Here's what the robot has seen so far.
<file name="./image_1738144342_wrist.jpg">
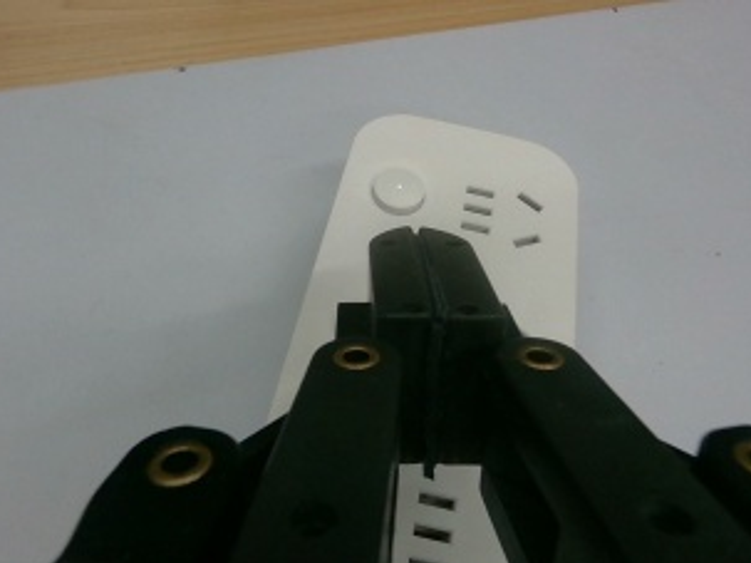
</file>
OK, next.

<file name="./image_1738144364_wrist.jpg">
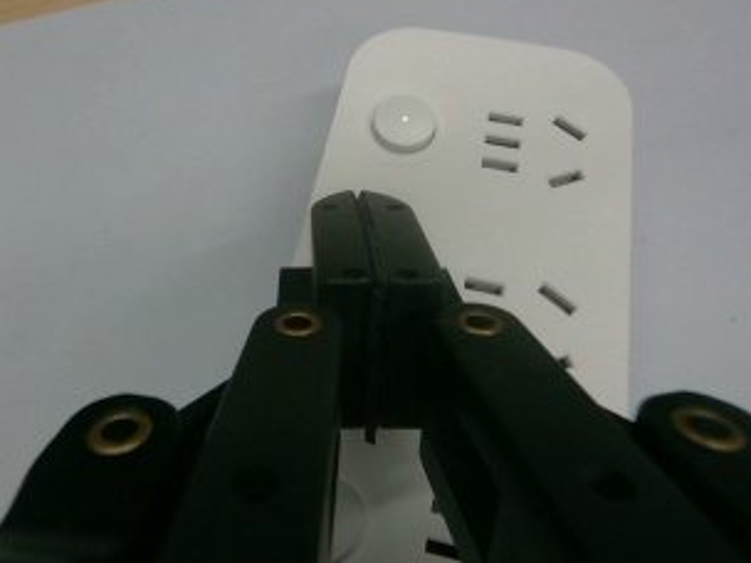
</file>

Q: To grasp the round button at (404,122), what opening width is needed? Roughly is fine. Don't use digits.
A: Fourteen millimetres.
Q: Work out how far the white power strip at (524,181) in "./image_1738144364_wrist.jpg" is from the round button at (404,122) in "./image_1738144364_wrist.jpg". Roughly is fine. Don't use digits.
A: Thirty millimetres.
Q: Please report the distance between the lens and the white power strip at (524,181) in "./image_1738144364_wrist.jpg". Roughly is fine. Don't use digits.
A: One hundred sixteen millimetres.
